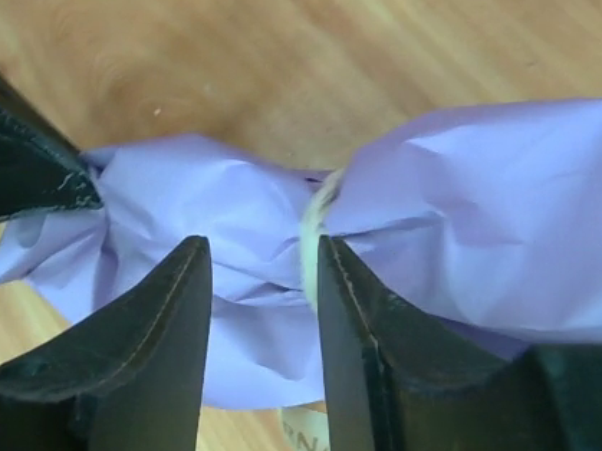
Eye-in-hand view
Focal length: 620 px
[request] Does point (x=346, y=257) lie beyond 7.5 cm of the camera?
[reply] Yes
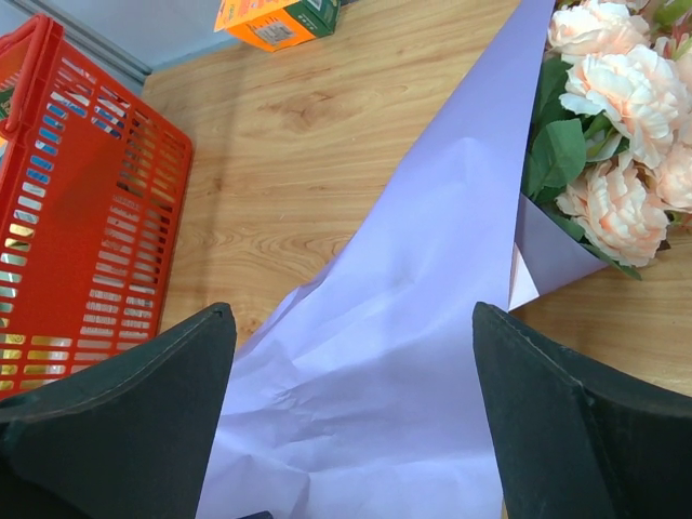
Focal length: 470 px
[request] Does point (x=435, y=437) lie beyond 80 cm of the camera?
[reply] No
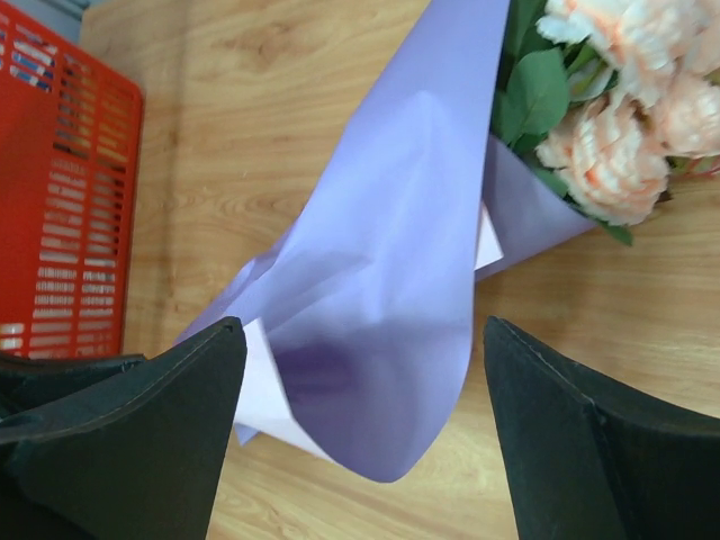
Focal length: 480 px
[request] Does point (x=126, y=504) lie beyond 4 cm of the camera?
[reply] Yes
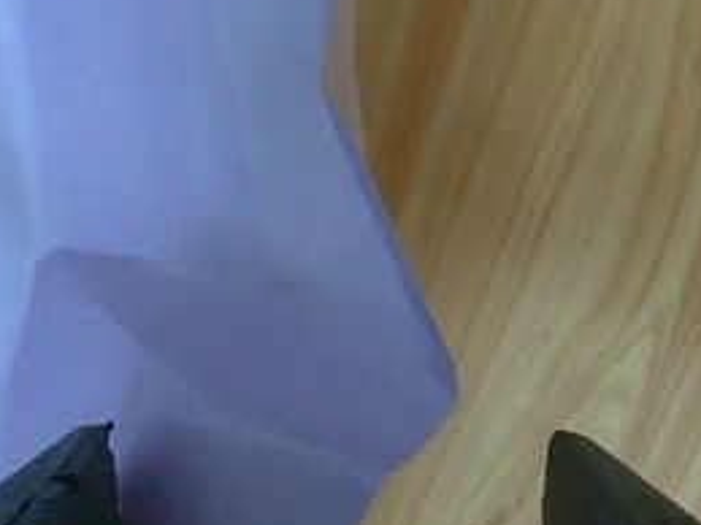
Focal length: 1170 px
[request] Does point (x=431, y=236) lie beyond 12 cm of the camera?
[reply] Yes
